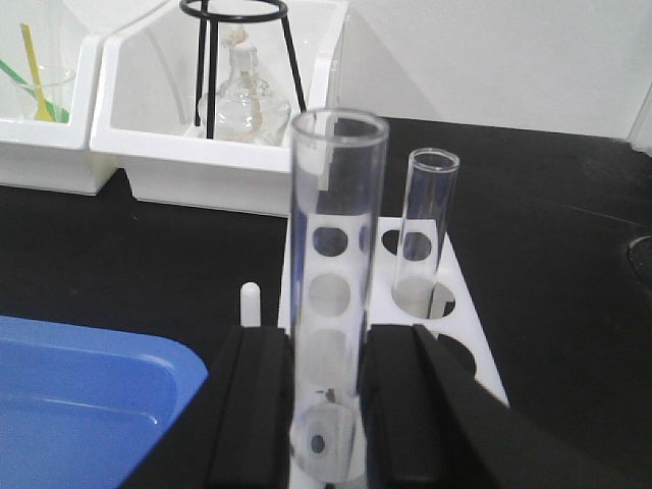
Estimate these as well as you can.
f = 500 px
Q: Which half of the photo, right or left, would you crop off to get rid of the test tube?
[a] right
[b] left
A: [a] right
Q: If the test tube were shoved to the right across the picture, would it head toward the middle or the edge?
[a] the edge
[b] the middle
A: [a] the edge
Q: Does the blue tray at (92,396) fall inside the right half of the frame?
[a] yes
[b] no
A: [b] no
